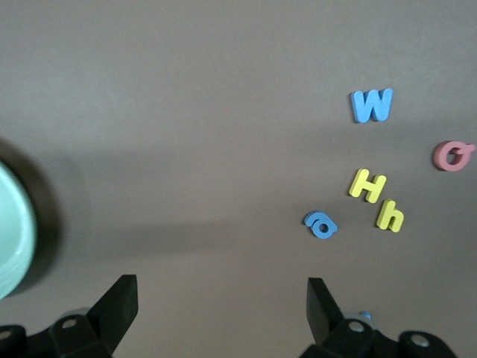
Query: Does the small blue foam letter at (x=373, y=102) lie closer than 0.51 m to the tips of the claw?
Result: Yes.
Query: What lateral and vertical jog brings the TCP onto the line toward the green plate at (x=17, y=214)?
Result: 0.23 m left, 0.02 m up.
Query: Tell me how much farther the gripper must advance to line up with the green plate.
Result: Around 0.14 m.
